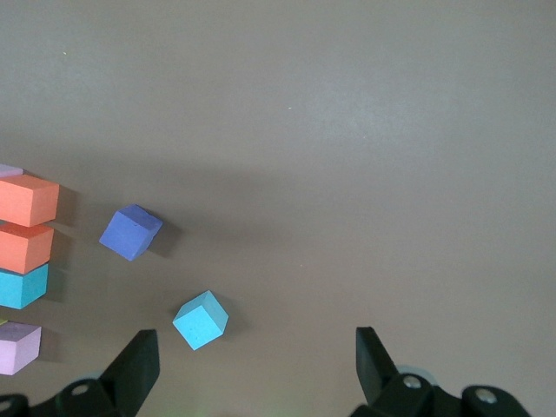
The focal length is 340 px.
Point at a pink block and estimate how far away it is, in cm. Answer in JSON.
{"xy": [20, 339], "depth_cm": 56.6}
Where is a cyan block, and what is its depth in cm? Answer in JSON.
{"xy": [201, 319], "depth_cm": 53.7}
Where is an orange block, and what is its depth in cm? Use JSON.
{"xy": [28, 197], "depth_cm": 49.8}
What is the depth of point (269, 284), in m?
0.580
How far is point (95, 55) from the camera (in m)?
0.513
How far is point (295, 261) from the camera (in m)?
0.570
